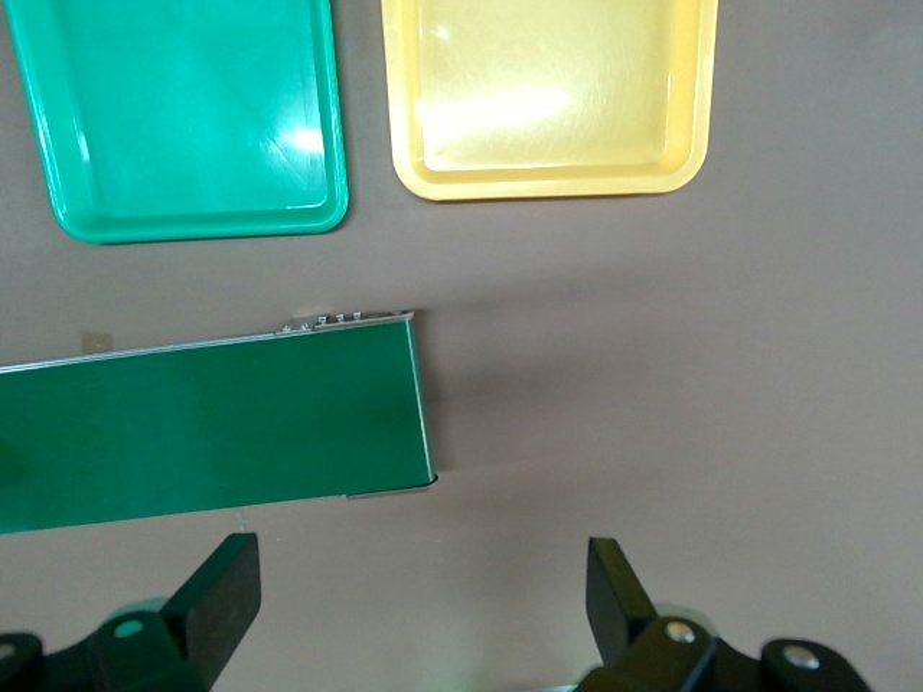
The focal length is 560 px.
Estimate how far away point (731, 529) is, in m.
0.595
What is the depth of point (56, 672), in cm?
10.0
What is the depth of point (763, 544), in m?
0.600
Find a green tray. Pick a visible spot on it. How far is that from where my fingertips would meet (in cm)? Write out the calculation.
Where the fingertips would meet: at (428, 551), depth ≈ 16.4 cm
Green tray: at (188, 114), depth ≈ 47.7 cm
Forward = object depth - fingertip depth = 47.7 - 16.4 = 31.3 cm
Right of the fingertips ≈ -22.8 cm
Down from the fingertips ≈ -26.2 cm
Distance = sqrt(forward^2 + right^2 + down^2) = sqrt(31.3^2 + (-22.8)^2 + (-26.2)^2) = 46.8 cm
